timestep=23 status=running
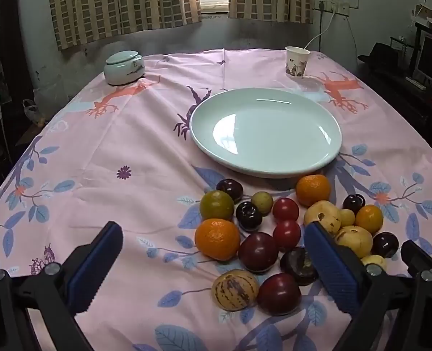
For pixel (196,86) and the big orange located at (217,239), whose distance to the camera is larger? Pixel (196,86)
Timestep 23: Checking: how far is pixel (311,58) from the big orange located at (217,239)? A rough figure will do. 0.76 m
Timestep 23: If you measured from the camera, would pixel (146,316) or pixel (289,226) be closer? Pixel (146,316)
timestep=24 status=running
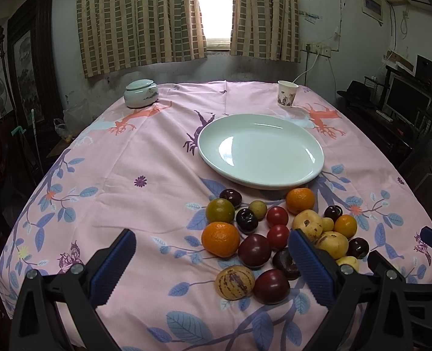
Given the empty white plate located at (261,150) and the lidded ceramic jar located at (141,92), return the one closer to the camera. The empty white plate
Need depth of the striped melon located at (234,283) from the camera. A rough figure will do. 0.16 m
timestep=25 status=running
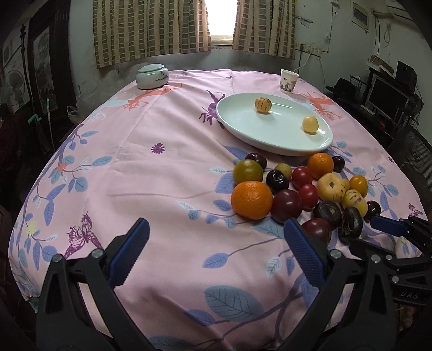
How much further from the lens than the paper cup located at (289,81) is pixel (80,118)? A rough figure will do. 0.37 m
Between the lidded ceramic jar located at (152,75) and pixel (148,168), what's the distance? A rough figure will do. 0.47 m
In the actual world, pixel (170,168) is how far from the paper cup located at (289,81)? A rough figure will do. 0.53 m
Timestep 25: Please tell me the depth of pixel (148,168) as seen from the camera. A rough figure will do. 0.24 m
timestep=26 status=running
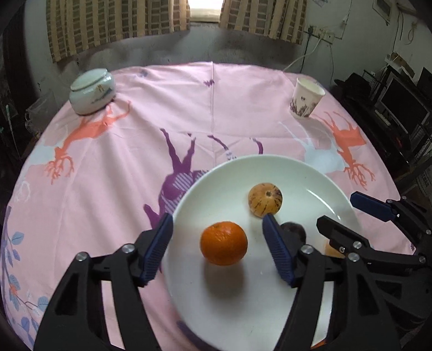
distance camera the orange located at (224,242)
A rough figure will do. 0.14 m
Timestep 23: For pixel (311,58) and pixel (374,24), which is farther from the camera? Pixel (374,24)
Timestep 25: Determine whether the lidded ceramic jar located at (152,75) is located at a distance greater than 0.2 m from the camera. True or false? True
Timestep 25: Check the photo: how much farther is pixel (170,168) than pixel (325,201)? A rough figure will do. 0.06 m
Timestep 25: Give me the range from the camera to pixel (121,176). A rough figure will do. 0.23 m
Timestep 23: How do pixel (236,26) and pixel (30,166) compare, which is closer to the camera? Pixel (30,166)
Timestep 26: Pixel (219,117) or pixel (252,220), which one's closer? Pixel (252,220)
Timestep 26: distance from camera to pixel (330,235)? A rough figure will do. 0.11 m
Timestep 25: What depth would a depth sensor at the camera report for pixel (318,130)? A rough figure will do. 0.32 m
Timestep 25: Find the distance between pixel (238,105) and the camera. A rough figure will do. 0.38 m
